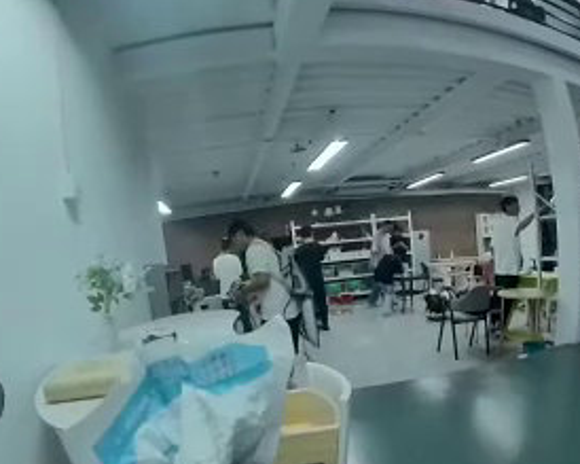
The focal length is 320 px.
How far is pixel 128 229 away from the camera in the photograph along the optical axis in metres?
1.73

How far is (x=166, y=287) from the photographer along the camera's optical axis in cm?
198.5

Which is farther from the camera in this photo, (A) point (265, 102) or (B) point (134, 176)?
(A) point (265, 102)

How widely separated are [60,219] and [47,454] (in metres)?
0.75

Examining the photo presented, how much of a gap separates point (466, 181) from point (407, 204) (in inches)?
47.28

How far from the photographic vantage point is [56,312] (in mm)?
768

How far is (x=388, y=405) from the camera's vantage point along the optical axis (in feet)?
6.27

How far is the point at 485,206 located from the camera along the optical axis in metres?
5.45

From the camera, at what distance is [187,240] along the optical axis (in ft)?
15.71

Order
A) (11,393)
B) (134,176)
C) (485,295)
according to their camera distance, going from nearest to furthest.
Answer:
(11,393) < (134,176) < (485,295)

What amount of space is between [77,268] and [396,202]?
16.574 feet

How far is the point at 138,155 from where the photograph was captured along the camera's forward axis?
7.757ft

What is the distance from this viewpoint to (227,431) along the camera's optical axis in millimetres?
88

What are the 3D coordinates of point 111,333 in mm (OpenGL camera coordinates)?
(-544, -296, -841)

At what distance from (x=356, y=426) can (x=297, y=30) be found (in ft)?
7.92

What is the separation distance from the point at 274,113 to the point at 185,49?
138.5 cm

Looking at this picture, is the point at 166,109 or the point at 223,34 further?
the point at 166,109

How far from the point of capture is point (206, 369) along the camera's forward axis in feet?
0.34

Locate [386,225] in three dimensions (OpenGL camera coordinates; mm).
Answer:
(1501, 125, -5208)

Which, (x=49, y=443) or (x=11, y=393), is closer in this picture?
(x=11, y=393)

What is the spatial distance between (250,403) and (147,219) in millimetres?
2476

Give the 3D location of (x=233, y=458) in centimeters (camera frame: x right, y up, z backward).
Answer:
(-1.5, -7.3, -8.6)

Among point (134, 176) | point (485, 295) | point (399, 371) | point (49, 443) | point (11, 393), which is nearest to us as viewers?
point (11, 393)
